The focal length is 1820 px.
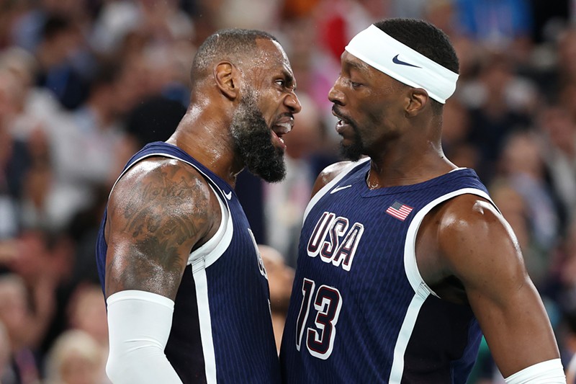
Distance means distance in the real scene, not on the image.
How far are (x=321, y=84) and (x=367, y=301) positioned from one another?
12174mm

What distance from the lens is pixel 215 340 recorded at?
7.07 m

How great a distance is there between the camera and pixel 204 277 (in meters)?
6.94

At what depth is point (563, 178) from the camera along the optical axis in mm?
19312

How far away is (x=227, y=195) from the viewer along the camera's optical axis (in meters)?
7.33

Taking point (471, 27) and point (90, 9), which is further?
point (471, 27)

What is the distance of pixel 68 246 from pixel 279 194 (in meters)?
1.99

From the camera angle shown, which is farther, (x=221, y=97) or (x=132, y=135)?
(x=132, y=135)

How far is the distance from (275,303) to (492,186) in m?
8.60

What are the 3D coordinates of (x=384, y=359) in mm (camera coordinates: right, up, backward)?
(375, -655, -7125)

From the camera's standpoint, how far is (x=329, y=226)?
25.2 ft

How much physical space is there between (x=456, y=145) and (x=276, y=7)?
3453mm

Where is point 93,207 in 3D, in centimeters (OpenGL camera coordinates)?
(-151, -12, -1415)

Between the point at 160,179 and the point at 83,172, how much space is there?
896 cm

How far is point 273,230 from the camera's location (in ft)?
48.6

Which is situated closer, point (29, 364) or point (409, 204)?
point (409, 204)

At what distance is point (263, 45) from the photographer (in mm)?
7805

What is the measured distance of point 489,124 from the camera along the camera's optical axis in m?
19.8

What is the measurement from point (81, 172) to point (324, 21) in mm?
5579

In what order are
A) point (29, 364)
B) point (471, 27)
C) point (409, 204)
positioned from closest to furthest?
point (409, 204)
point (29, 364)
point (471, 27)

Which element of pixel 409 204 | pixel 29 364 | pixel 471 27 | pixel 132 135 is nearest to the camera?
pixel 409 204

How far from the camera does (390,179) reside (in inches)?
300

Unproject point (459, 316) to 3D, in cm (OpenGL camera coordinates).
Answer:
(67, -49, -714)
